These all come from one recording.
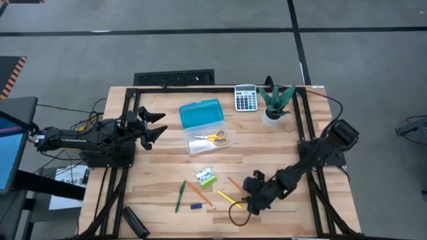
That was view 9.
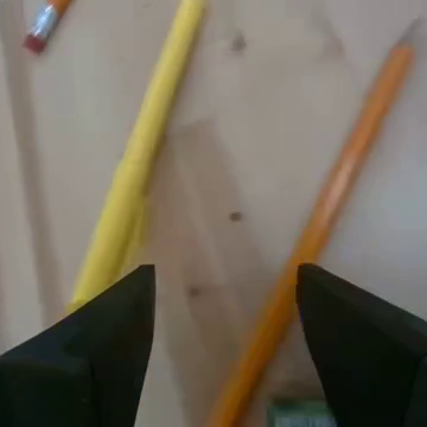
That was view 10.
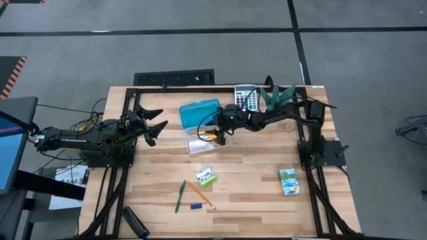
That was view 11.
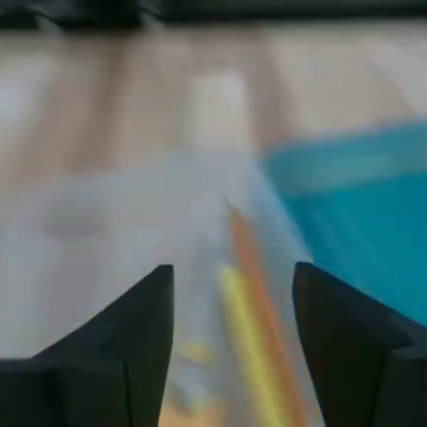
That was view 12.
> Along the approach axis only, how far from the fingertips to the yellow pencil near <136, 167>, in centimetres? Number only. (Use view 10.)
4.0
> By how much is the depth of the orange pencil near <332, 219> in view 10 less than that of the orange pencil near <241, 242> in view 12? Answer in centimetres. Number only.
9.8
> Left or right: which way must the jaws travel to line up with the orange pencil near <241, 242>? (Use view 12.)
right
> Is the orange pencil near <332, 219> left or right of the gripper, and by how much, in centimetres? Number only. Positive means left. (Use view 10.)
-3.4
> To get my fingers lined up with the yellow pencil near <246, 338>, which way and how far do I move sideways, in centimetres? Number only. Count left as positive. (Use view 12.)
-1.4
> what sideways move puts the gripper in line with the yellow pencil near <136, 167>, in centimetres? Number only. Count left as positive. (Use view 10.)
3.2
